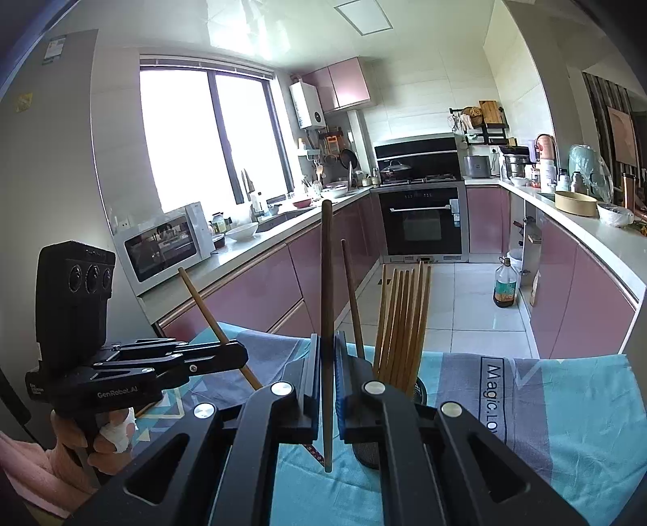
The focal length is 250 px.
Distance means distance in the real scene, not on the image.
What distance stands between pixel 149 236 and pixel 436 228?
2.170 m

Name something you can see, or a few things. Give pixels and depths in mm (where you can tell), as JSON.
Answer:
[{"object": "holder", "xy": [418, 391], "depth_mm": 215}, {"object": "darker chopstick", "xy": [326, 283]}]

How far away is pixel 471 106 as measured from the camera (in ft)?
5.692

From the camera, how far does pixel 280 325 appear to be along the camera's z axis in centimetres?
112.3

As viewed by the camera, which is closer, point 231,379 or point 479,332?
point 231,379

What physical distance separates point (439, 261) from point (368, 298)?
2.788 feet

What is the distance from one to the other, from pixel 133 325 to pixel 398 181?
2295 millimetres

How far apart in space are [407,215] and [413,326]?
2.149 meters

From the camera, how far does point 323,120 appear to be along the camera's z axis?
2.259 metres

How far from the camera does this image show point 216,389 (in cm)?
38.9

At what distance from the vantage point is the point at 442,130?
2.017 m

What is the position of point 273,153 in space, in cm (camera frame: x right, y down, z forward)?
(-49.5, -121.2, 212.0)

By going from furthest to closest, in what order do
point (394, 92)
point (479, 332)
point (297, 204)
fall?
1. point (394, 92)
2. point (297, 204)
3. point (479, 332)

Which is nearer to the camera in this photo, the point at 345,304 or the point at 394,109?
the point at 345,304

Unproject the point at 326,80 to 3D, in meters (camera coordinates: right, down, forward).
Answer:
(0.012, -2.155, 2.037)

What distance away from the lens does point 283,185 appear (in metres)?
2.281

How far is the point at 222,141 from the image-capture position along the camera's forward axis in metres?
1.563

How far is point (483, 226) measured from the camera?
6.083ft
